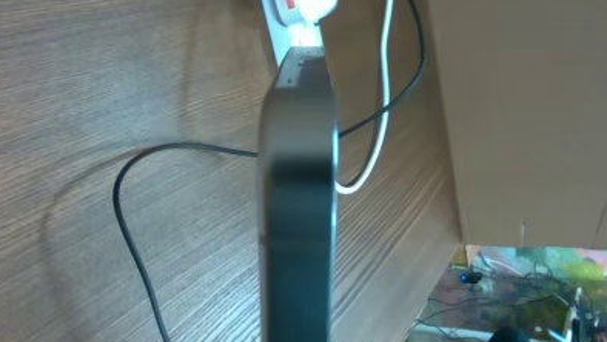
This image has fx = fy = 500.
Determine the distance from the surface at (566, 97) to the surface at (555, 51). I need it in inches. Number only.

2.9

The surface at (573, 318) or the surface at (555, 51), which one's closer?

surface at (555, 51)

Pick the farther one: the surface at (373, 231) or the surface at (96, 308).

surface at (373, 231)

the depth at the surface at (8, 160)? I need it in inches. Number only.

11.5

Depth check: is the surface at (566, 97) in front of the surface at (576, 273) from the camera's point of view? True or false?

True.

